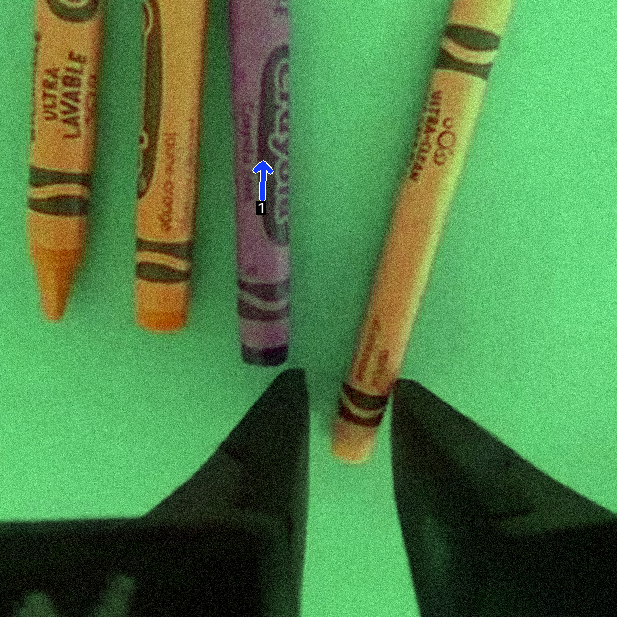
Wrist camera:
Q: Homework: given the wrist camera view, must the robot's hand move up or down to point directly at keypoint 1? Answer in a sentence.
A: The gripper, to aim squarely at keypoint 1, must move in the image up.
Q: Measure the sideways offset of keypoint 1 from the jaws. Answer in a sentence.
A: The sideways correction needed to align the end effector with keypoint 1 is 0.016 m to the left.
